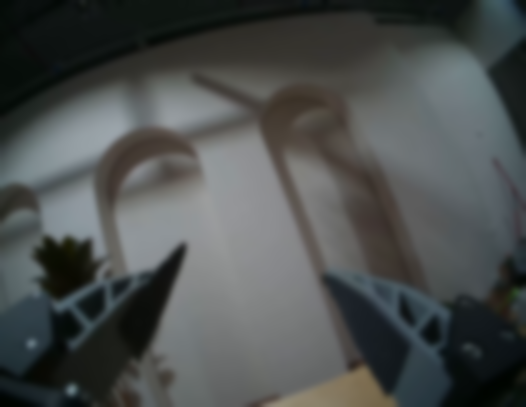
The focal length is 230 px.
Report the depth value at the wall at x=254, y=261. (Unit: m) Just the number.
1.49
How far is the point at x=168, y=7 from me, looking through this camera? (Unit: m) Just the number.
2.83
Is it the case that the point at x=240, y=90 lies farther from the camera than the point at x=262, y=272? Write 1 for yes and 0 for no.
1
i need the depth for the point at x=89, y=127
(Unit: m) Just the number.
1.58
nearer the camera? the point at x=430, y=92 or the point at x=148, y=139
point at x=148, y=139
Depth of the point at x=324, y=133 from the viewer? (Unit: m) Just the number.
1.95
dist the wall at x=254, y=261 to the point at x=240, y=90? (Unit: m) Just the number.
1.32
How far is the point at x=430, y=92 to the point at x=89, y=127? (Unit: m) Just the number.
3.28
